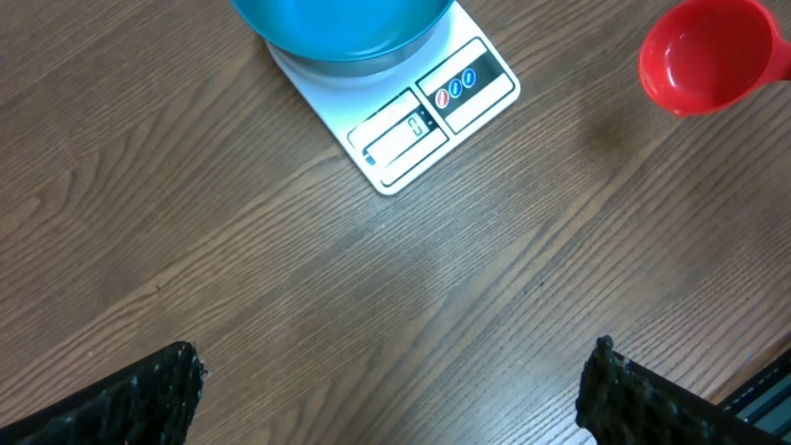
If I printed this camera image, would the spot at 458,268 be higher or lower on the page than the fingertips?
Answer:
Higher.
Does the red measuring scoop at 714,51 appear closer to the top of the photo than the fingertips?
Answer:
Yes.
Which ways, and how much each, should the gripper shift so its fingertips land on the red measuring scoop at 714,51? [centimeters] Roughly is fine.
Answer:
Right: 19 centimeters, up: 6 centimeters, forward: 18 centimeters.
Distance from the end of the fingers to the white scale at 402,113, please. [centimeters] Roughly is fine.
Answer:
27 centimeters.
